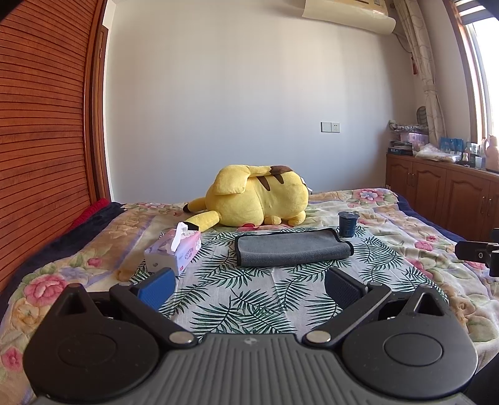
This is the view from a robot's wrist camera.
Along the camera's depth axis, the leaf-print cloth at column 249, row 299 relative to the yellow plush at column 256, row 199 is closer.
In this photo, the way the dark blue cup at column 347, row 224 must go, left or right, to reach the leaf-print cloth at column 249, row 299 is left.
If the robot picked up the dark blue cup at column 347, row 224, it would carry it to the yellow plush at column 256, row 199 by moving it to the left in the frame.
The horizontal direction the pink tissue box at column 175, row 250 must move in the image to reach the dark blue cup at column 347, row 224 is right.
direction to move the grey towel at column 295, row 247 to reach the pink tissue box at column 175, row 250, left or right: left
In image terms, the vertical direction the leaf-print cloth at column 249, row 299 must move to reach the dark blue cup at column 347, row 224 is up.
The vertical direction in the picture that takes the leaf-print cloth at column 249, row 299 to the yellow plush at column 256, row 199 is up.
